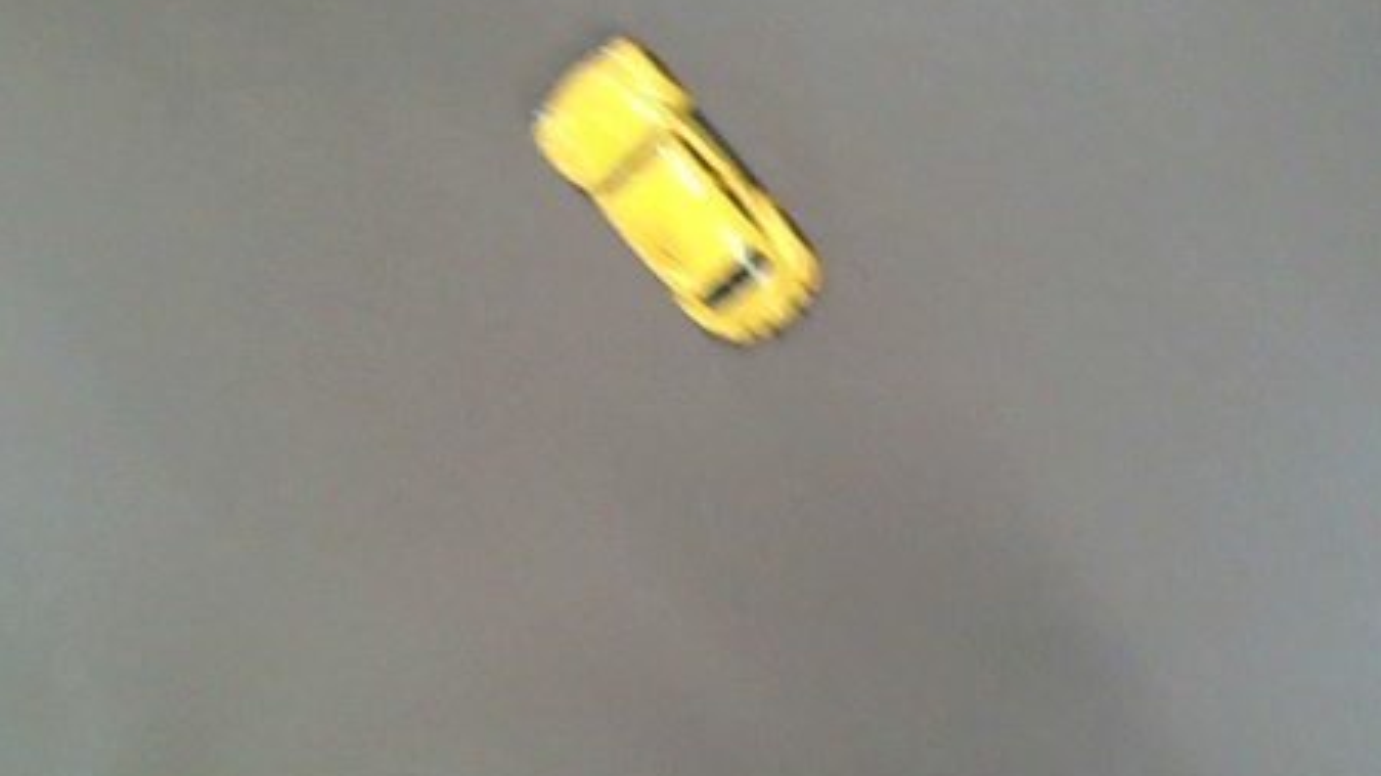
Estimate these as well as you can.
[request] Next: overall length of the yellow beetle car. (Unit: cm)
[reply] 10.7 cm
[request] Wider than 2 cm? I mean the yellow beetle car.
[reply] yes
